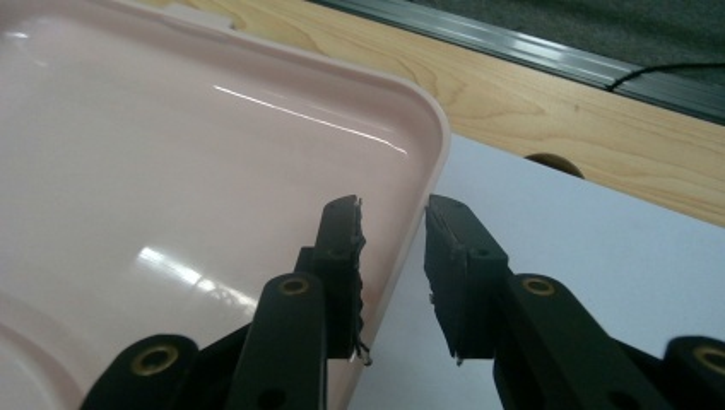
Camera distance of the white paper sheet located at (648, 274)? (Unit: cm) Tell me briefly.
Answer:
I'd estimate 19.4 centimeters.
